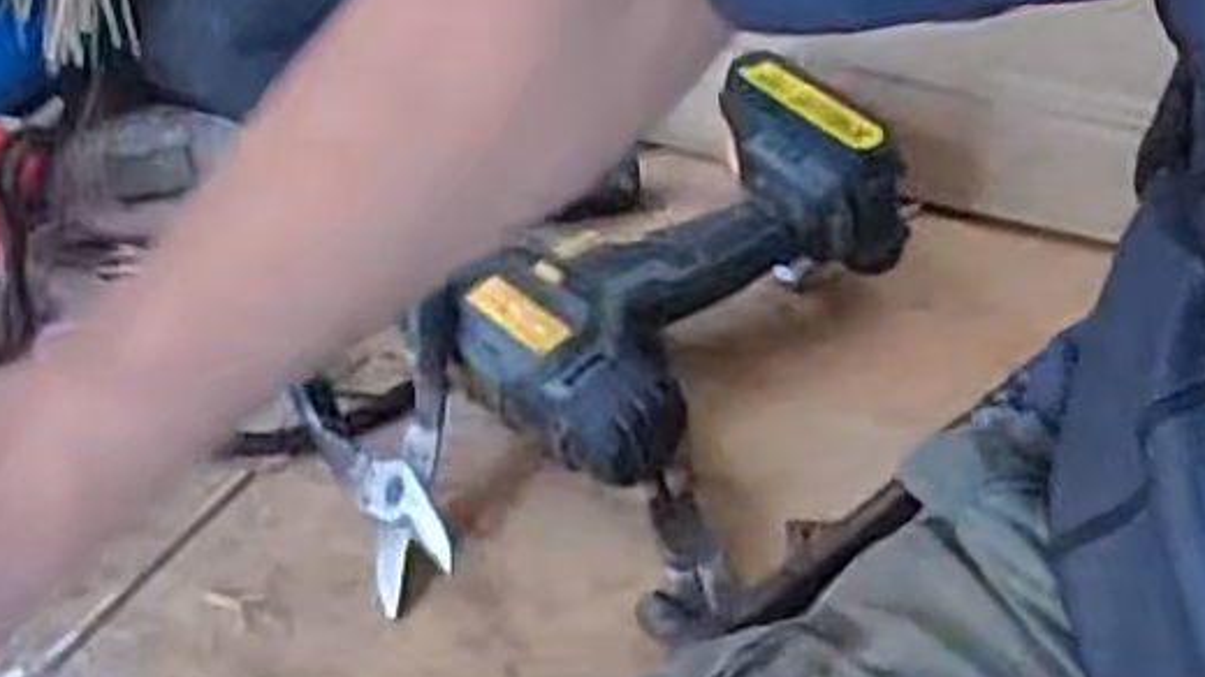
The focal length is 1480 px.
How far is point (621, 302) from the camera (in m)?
0.59
